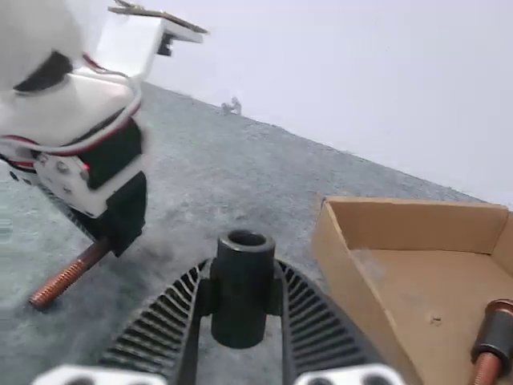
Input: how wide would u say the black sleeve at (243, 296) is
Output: I'd say 20 millimetres.
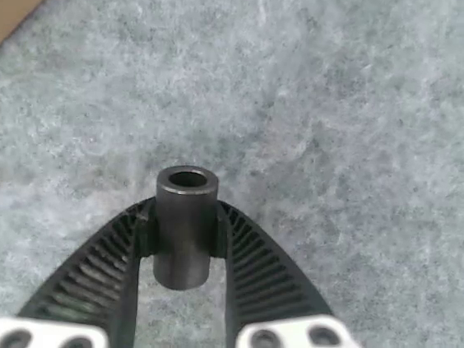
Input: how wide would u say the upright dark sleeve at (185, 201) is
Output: I'd say 18 millimetres.
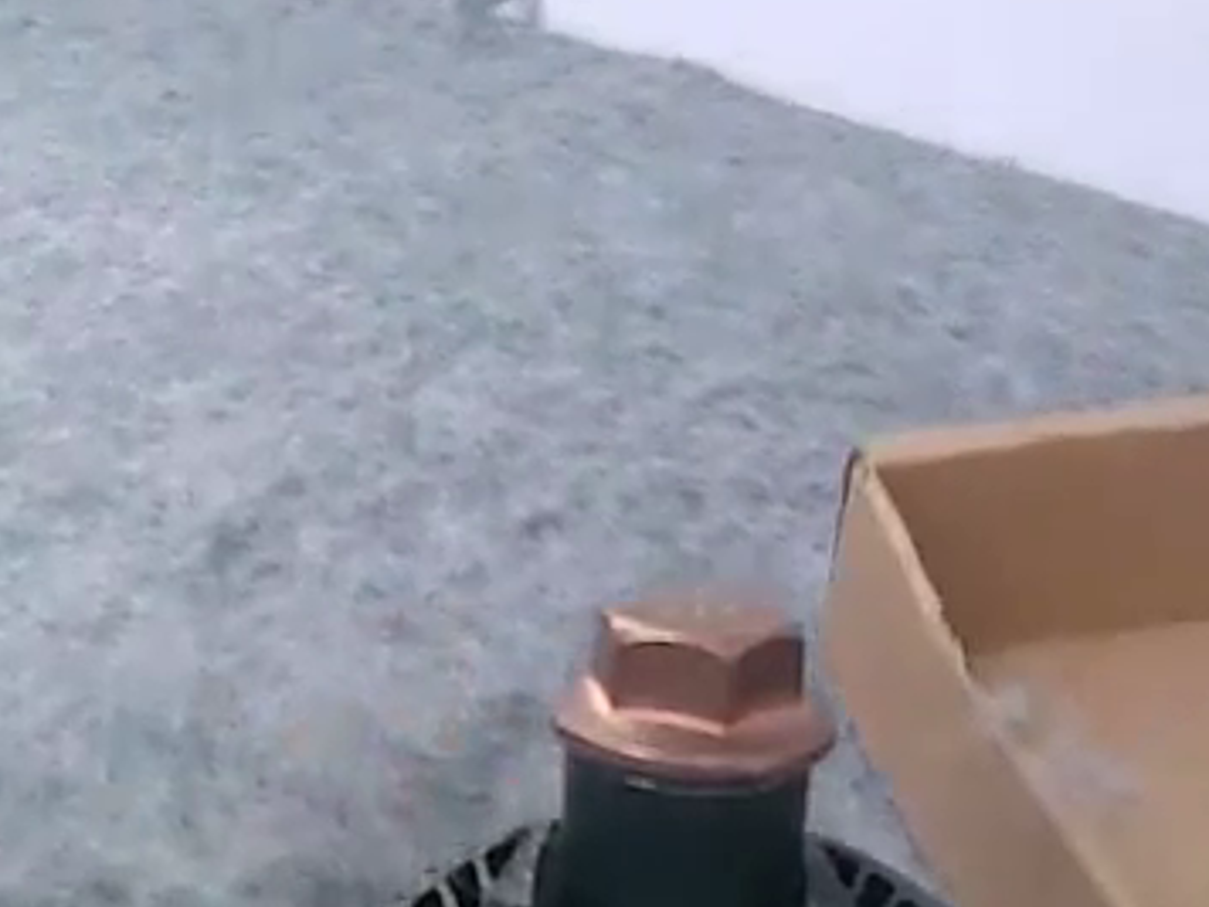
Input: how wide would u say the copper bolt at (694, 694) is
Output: I'd say 17 millimetres.
